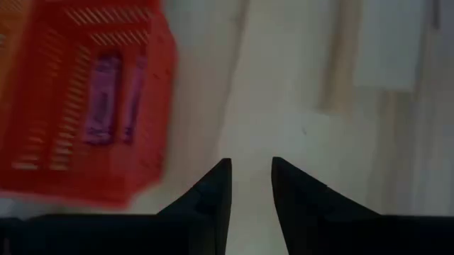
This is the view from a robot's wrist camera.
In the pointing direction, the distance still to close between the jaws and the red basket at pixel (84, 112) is 105 mm.
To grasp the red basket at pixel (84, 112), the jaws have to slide left.
